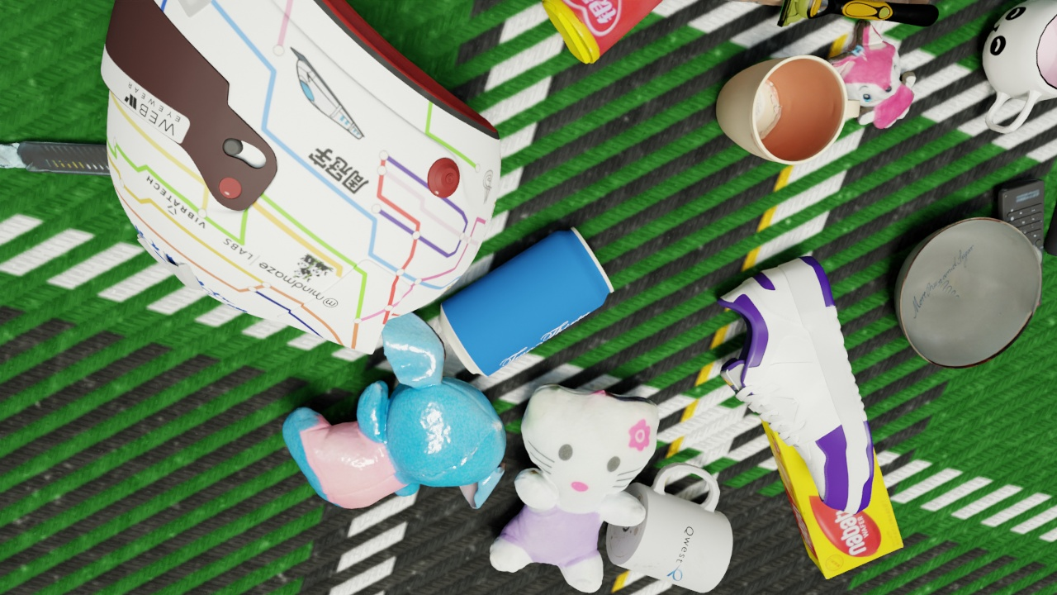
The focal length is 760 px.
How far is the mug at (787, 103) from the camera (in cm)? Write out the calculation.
Edges: (715, 109), (858, 109)
True span: about 12.3 cm
Span in the image = 858 - 715 = 143 px
Distance = focal length * true span / span in the image = 760 * 12.3 / 143 = 65.4 cm
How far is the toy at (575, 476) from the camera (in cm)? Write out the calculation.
Edges: (626, 396), (577, 590)
True span: about 19.4 cm
Span in the image = sqrt((626 - 577)^2 + (590 - 396)^2) = 200 px
Distance = focal length * true span / span in the image = 760 * 19.4 / 200 = 73.7 cm
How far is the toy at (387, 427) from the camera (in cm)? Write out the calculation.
Edges: (383, 342), (504, 472)
True span: about 15.9 cm
Span in the image = sqrt((504 - 383)^2 + (472 - 342)^2) = 178 px
Distance = focal length * true span / span in the image = 760 * 15.9 / 178 = 67.9 cm
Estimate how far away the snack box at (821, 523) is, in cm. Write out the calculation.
Edges: (771, 429), (824, 577)
True span: about 16.6 cm
Span in the image = sqrt((824 - 771)^2 + (577 - 429)^2) = 157 px
Distance = focal length * true span / span in the image = 760 * 16.6 / 157 = 80.4 cm
